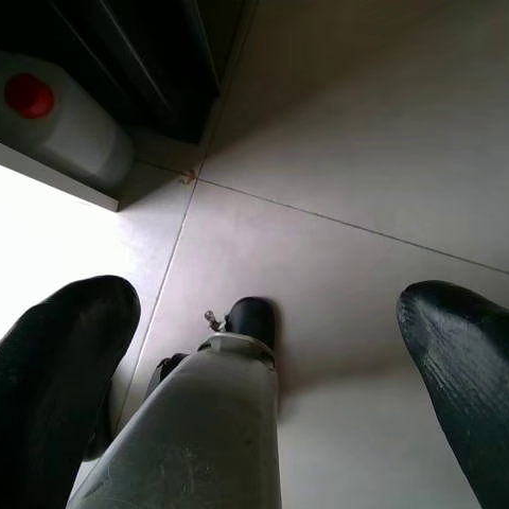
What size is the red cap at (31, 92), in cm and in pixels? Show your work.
Physical size ≈ 4.2 cm
Endpoints: (17, 112), (41, 80)
Apparent size = √((41 − 17)² + (112 − 80)²) = 40 px
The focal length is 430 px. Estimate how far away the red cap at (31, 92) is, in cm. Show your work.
Depth = focal length × physical size ÷ apparent size = 430 × 4.2 ÷ 40 = 45.1 cm
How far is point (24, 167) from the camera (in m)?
0.427
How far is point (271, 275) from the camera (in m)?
0.629
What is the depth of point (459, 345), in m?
0.076
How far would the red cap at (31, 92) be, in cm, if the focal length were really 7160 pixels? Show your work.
Depth = focal length × physical size ÷ apparent size = 7160 × 4.2 ÷ 40 = 751.8 cm
